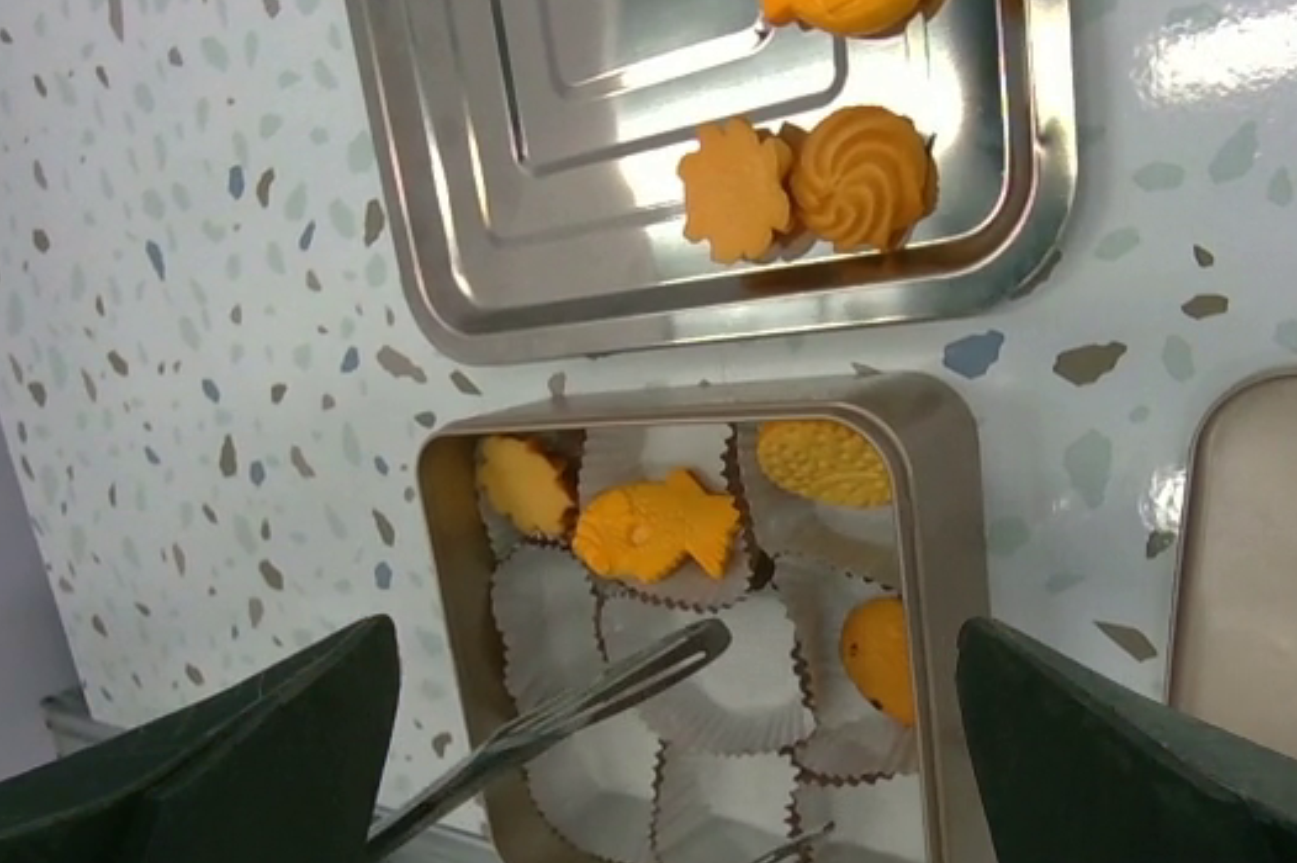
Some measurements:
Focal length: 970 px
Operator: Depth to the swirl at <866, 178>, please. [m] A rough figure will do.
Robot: 0.27 meters.
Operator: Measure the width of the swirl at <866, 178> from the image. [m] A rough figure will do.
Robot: 0.04 meters.
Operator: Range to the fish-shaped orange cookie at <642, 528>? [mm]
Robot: 336 millimeters.
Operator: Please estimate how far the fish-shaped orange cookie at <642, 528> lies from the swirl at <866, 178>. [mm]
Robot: 135 millimeters.
